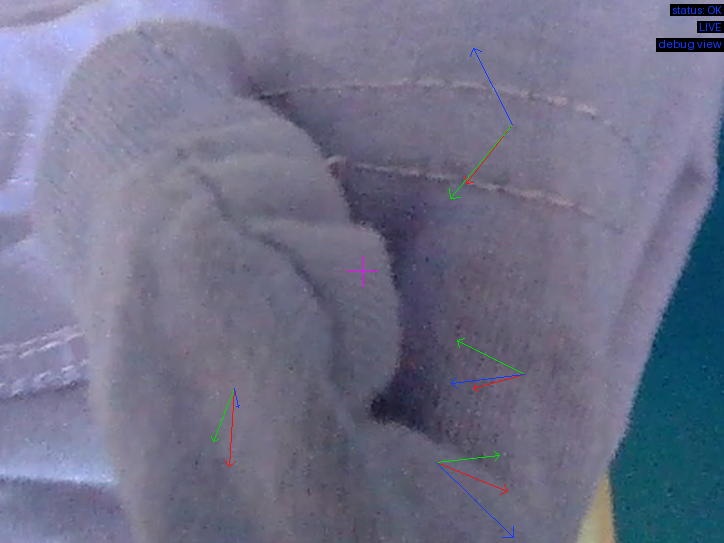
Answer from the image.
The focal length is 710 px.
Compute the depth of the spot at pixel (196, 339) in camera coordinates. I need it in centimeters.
Roughly 6.4 centimetres.
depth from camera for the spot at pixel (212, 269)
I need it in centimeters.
Roughly 6.4 centimetres.
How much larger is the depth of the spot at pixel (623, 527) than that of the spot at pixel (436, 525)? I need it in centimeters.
Roughly 11.7 centimetres.
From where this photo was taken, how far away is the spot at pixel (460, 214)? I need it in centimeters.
Roughly 7.7 centimetres.
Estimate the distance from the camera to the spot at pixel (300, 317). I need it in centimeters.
Roughly 6.3 centimetres.
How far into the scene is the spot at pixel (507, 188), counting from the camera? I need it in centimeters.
Roughly 7.7 centimetres.
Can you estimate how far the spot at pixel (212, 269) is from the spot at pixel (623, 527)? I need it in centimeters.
Roughly 15.3 centimetres.
